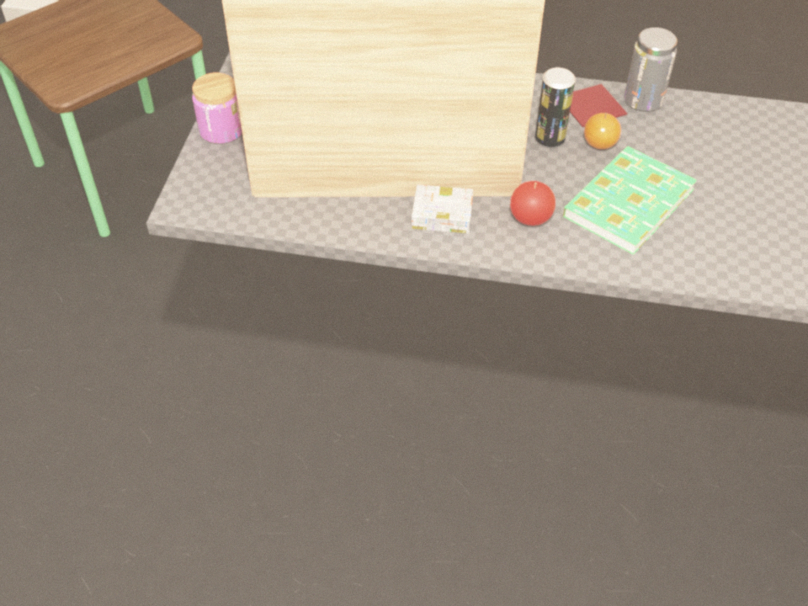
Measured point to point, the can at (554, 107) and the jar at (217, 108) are 1.8ft apart.
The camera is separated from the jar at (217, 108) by 5.4ft.
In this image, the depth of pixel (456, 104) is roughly 4.9ft.
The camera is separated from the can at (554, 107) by 5.4ft.
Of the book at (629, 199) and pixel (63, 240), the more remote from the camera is pixel (63, 240).
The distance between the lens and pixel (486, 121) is 5.0ft.
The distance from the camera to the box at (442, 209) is 5.2ft.
